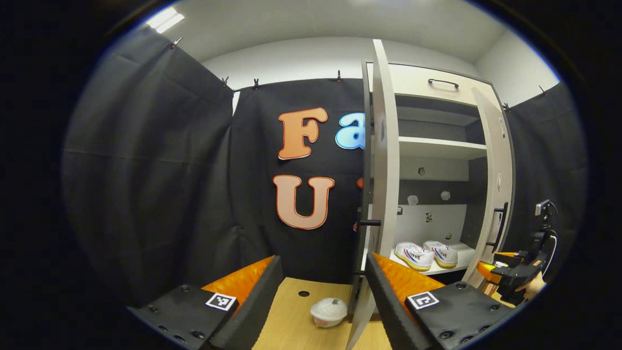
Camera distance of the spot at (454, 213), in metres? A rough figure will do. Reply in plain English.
In camera coordinates, the spot at (454, 213) has a depth of 0.65 metres.
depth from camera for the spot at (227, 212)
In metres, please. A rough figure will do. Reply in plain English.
The range from the camera to the spot at (227, 212) is 0.83 metres.
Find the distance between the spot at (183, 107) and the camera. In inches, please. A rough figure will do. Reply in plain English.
The z-distance from the camera to the spot at (183, 107) is 24 inches.
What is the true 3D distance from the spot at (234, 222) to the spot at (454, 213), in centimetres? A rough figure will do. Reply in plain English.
Straight-line distance, the spot at (234, 222) to the spot at (454, 213): 115 centimetres.
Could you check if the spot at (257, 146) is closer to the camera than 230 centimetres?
yes
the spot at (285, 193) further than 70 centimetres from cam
yes
